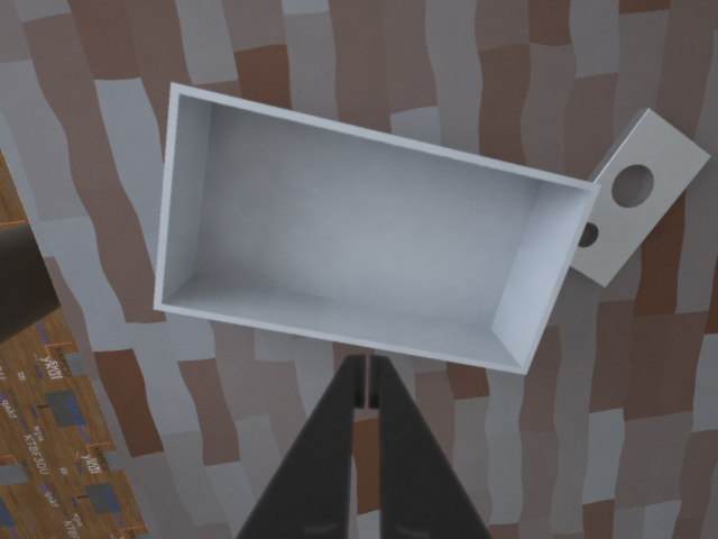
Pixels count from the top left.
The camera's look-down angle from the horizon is 72 degrees.
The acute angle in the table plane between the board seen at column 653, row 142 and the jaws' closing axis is 61 degrees.
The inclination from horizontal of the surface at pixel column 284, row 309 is 90 degrees.
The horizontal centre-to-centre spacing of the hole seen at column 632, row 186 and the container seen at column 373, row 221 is 164 millimetres.
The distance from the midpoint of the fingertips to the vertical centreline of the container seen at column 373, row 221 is 10 millimetres.
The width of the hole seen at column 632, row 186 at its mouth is 26 millimetres.
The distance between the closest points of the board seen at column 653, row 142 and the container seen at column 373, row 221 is 10 millimetres.
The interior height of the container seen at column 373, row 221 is 50 millimetres.
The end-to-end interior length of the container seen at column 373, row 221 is 199 millimetres.
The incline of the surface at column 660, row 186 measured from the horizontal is 1 degree.
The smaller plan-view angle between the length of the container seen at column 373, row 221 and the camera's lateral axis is 13 degrees.
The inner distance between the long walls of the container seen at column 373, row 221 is 102 millimetres.
